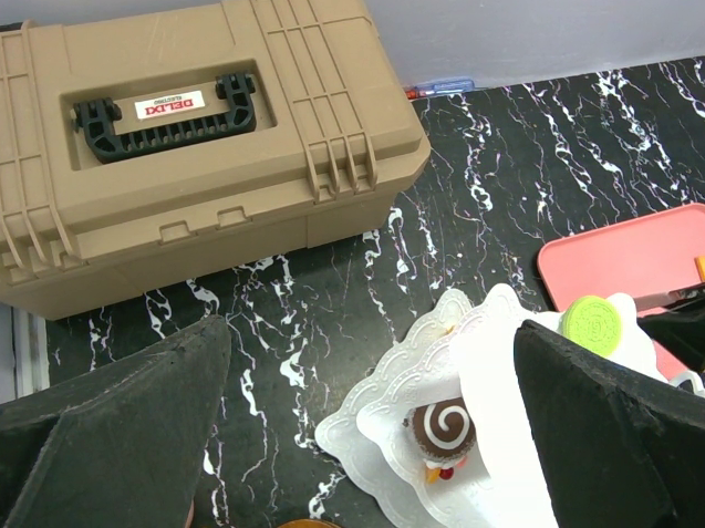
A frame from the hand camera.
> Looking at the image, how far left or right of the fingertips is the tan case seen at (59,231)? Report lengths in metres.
0.247 left
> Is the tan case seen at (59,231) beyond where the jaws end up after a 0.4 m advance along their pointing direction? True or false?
false
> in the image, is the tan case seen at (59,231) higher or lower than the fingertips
higher
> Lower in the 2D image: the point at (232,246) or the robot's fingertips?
the robot's fingertips
